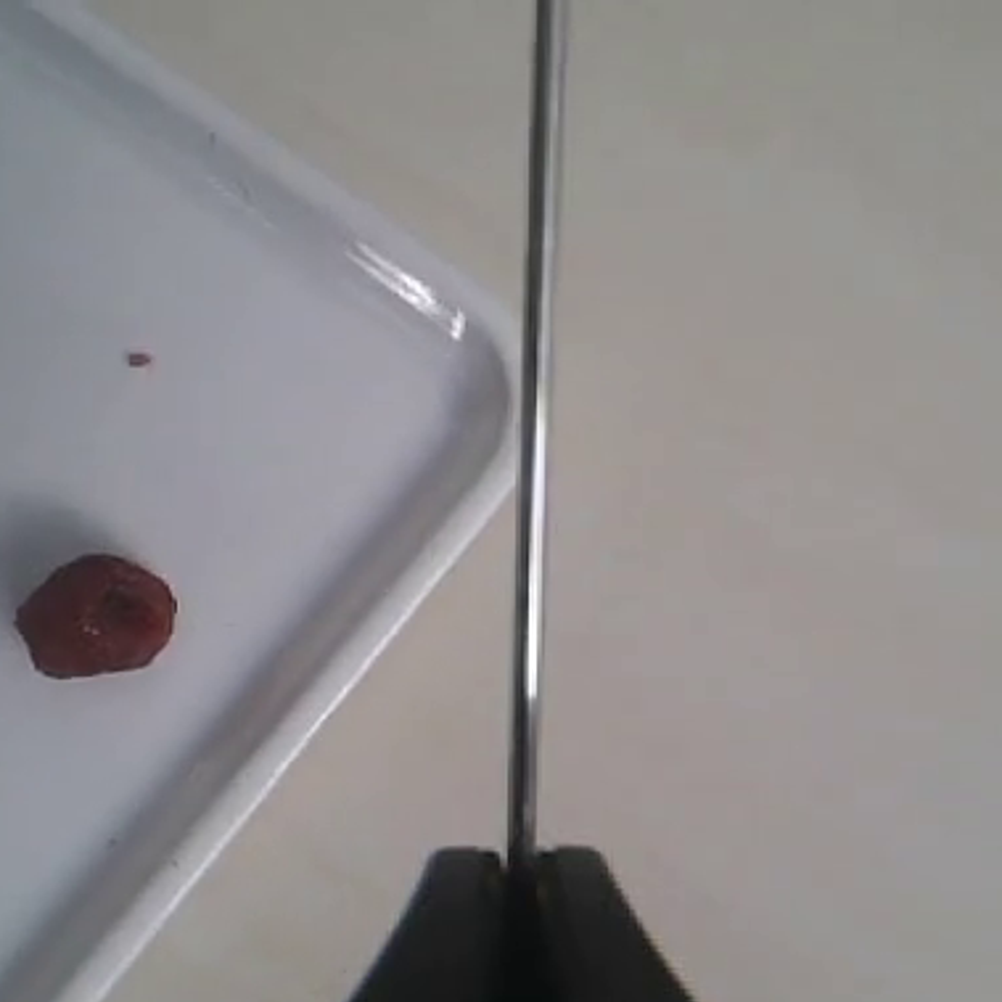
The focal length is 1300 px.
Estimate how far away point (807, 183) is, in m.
0.278
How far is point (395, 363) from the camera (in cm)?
27.3
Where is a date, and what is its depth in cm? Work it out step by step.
Location: (96, 612)
Endpoints: (26, 650), (168, 586)
Apparent size = √((168 - 26)² + (650 - 586)²) = 156 px
True size ≈ 2.8 cm
Distance = focal length · true size / apparent size = 1300 · 2.8 / 156 = 23.3 cm
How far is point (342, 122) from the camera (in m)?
0.288
